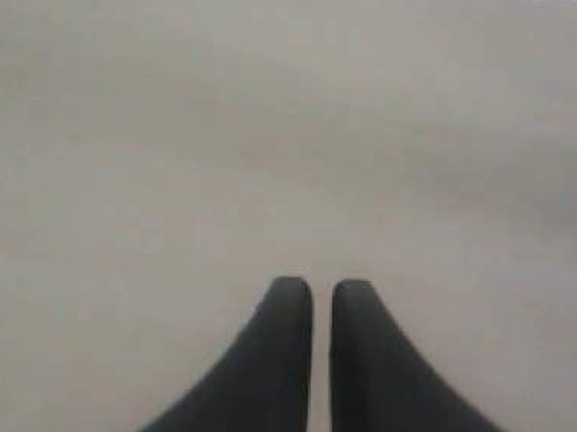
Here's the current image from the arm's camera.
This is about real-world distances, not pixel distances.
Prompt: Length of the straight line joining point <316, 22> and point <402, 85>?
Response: around 10.1 cm

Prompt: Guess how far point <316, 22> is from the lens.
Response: around 57.4 cm

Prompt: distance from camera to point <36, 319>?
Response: around 33.5 cm

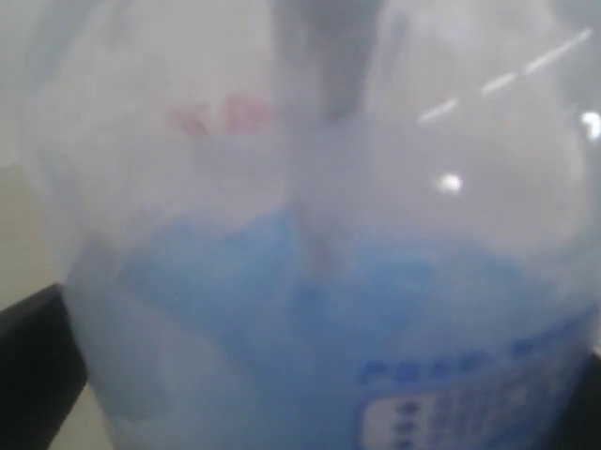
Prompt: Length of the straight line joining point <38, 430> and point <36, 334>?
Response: around 2.1 cm

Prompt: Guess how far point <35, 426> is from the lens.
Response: around 9.4 cm

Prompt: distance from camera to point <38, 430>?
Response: around 9.4 cm

